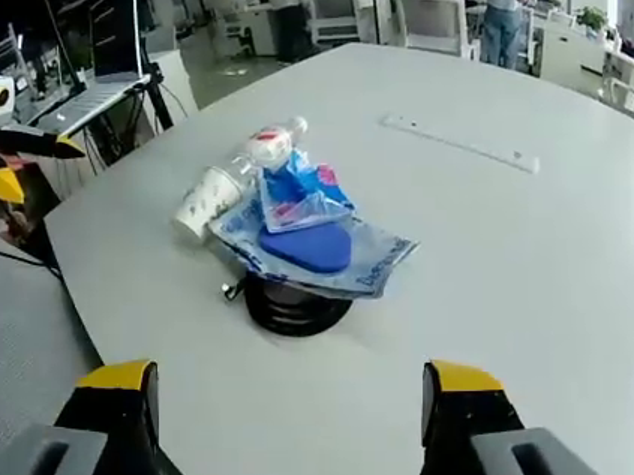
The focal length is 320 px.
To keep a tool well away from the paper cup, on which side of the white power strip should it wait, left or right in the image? Right.
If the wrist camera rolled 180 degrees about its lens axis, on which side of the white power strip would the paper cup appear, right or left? Right.
